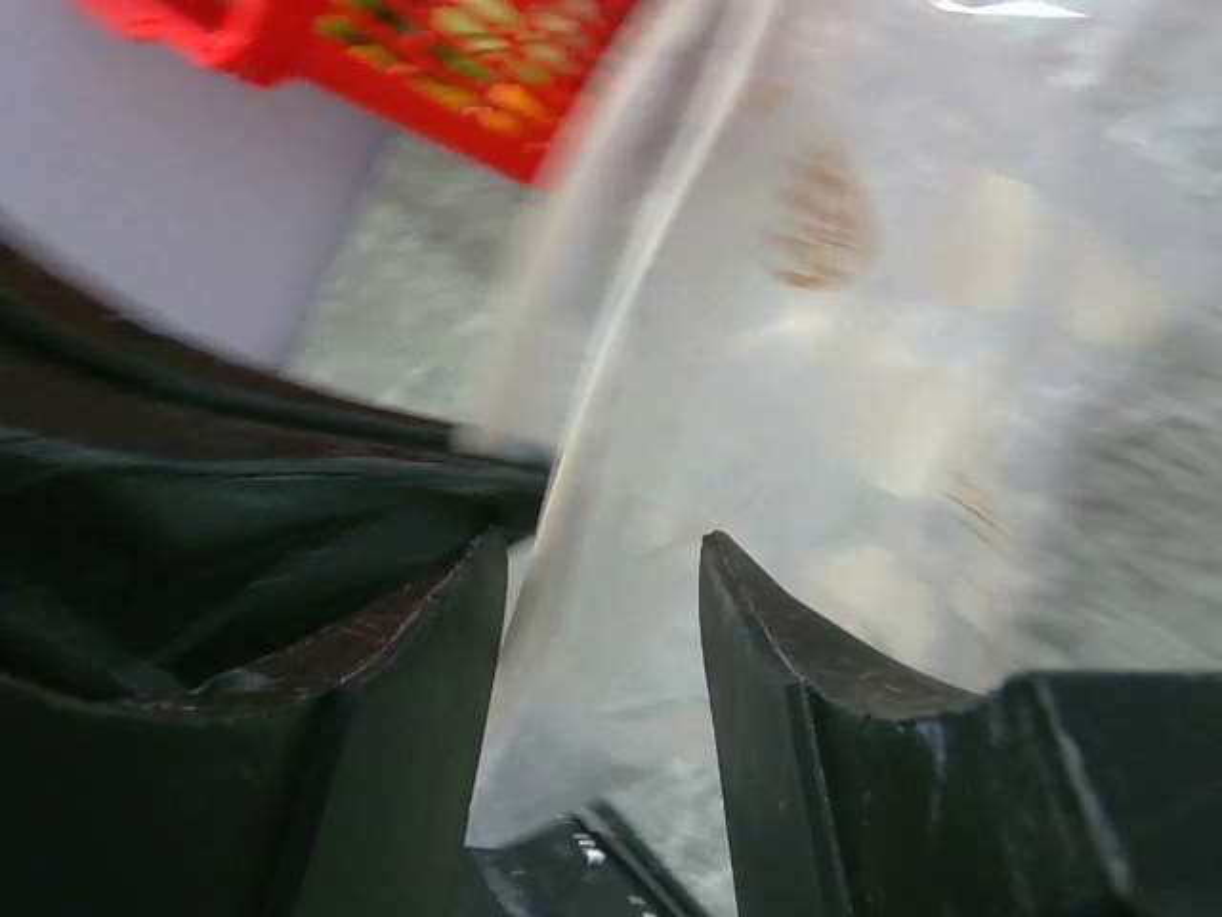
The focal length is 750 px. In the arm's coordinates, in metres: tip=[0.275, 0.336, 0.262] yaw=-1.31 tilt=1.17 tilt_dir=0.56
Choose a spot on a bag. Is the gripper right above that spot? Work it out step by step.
Bag: pixel (860, 325)
Where the gripper would land: (925, 583)
Gap right in the picture ≈ -0.021 m
Gap up in the picture ≈ 0.130 m
Picture right, in the arm's axes = (cos(yaw), sin(yaw)) = (cos(-1.31), sin(-1.31)) = (0.258, -0.966)
Picture up, in the arm's axes = (-sin(yaw), cos(yaw)) = (0.966, 0.258)
Move = gap right × picture right + gap up × picture up = -0.021 × (0.258, -0.966) + 0.130 × (0.966, 0.258) = (0.120, 0.054) m
New position = tip + move = (0.275, 0.336) + (0.120, 0.054) = (0.395, 0.390) m
Length of the move = √(0.120² + 0.054²) = 0.132 m
Lined up (within 0.02 m)? 0.132 ≥ 0.02, so no
